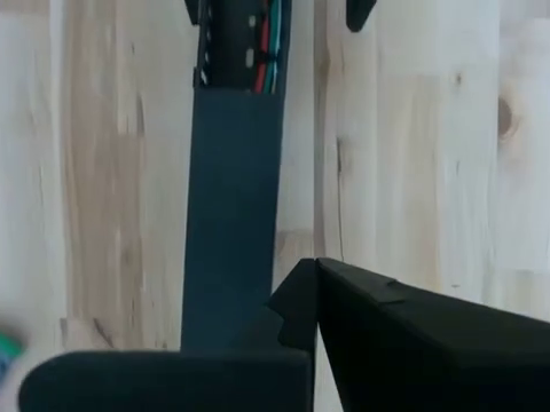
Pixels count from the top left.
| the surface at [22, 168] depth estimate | 25.8 centimeters |
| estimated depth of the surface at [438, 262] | 26.8 centimeters |
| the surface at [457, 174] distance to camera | 26.8 centimeters |
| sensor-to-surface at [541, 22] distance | 27.0 centimeters |
